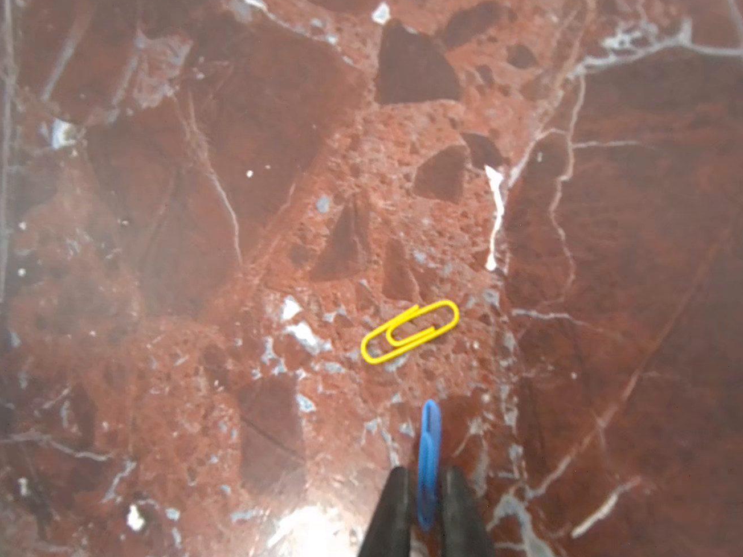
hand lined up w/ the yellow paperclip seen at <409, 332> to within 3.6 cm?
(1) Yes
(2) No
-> 1
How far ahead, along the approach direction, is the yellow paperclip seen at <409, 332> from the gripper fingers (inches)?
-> 0.9 in
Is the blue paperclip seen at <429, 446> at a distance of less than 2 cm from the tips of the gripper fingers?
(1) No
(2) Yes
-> 2
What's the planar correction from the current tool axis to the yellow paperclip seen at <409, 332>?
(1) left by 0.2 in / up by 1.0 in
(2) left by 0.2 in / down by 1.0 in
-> 1
